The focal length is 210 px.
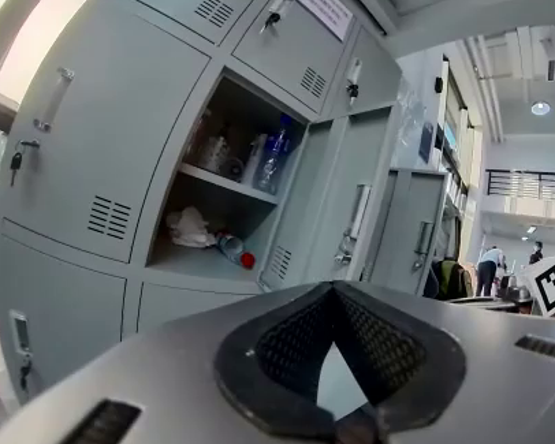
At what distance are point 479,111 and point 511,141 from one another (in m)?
1.641

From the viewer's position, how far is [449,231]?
1.864 meters

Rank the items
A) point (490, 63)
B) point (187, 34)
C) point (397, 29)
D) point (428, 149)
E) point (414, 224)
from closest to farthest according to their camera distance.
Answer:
point (187, 34)
point (414, 224)
point (397, 29)
point (428, 149)
point (490, 63)

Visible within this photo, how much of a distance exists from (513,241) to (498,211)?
1.006 m

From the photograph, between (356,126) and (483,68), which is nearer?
(356,126)

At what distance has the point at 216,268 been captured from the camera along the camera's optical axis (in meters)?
0.523

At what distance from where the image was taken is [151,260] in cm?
42.4

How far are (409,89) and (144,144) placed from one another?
114.6cm

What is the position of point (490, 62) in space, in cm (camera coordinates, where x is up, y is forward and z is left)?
(310.1, 193.5, -410.8)

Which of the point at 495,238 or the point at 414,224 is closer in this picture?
the point at 414,224

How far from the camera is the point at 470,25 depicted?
1.922 feet

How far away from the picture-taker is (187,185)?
667 millimetres

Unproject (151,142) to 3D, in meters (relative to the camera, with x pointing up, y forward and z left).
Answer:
(0.131, 0.338, 0.231)

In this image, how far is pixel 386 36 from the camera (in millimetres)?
1068

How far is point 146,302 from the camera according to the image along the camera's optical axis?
39.2 centimetres

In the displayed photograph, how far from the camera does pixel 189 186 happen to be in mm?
670

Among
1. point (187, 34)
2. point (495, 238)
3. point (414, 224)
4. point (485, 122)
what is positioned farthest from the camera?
point (495, 238)

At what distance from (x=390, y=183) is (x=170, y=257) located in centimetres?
63.8

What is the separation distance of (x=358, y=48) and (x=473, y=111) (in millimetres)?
5499

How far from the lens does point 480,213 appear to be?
3.858m

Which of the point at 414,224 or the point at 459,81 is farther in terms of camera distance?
the point at 459,81

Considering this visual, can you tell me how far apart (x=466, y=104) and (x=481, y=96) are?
426mm

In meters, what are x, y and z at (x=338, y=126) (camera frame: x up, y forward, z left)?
(0.200, 0.388, -0.123)
